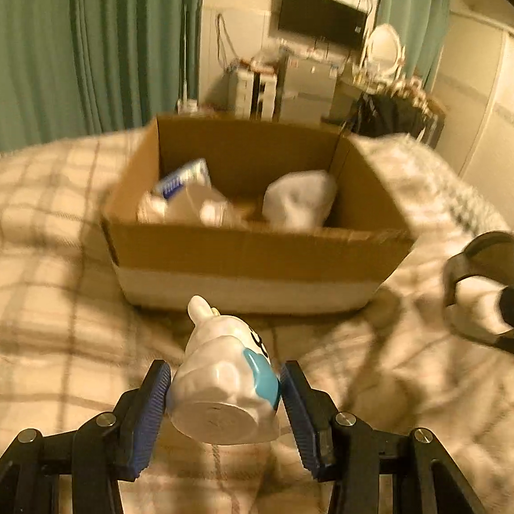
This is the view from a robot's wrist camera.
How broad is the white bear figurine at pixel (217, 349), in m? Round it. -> roughly 0.04 m
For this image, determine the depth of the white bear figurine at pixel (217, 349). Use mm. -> I'd say 107 mm.
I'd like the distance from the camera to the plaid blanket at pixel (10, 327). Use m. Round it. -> It's 0.15 m away.
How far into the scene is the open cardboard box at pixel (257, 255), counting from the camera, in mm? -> Depth: 177 mm.
